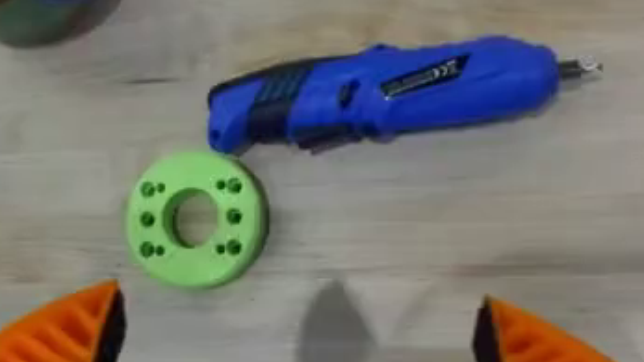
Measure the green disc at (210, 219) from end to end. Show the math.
Physical size ≈ 8.9 cm
Edges: (127, 219), (264, 219)
Size in pixels = 264 - 127 = 137 px
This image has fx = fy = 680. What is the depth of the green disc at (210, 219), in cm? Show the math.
Depth = focal length * physical size / size in pixels = 680 * 8.9 / 137 = 44.2 cm
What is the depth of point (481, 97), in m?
0.38
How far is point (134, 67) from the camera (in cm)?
46.4
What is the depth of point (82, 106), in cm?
47.0
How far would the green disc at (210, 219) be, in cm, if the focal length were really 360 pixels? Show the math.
Depth = focal length * physical size / size in pixels = 360 * 8.9 / 137 = 23.4 cm
